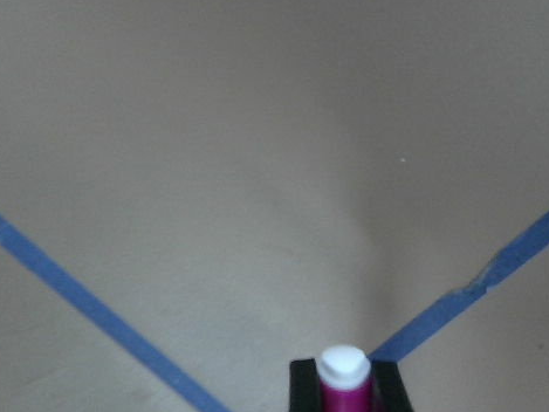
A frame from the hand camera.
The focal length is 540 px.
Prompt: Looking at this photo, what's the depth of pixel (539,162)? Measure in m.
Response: 0.179 m

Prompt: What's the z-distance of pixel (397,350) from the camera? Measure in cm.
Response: 20.6 cm

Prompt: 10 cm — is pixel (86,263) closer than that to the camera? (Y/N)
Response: N

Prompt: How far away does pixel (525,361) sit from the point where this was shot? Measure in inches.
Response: 7.9 in

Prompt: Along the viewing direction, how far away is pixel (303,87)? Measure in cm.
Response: 18.1 cm

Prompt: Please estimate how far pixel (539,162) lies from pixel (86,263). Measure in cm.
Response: 16.8 cm

